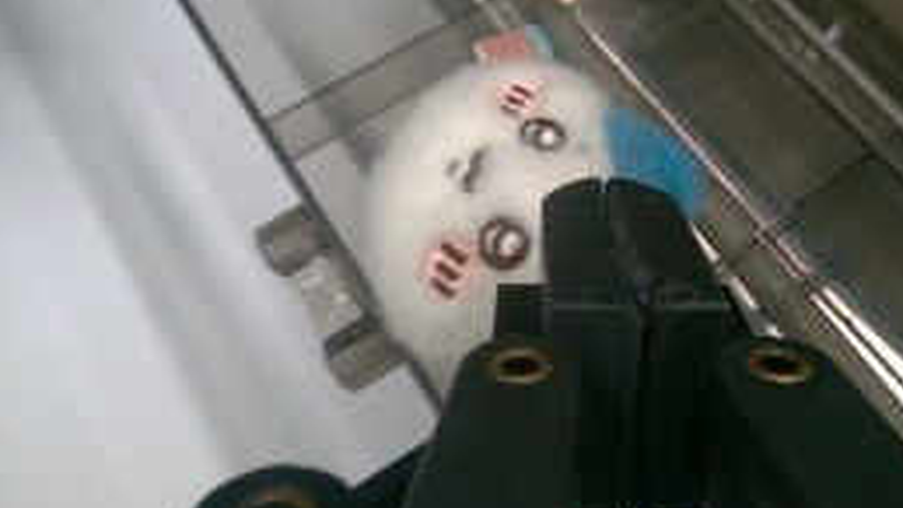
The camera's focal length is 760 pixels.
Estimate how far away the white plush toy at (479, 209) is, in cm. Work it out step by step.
Physical size ≈ 5.1 cm
Edge pixels: (372, 288), (619, 109)
Size in pixels = √((619 − 372)² + (288 − 109)²) = 305 px
Distance from the camera = focal length × physical size / size in pixels = 760 × 5.1 / 305 = 12.7 cm
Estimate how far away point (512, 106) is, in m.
0.12
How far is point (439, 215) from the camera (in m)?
0.12
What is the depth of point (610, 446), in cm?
7.9
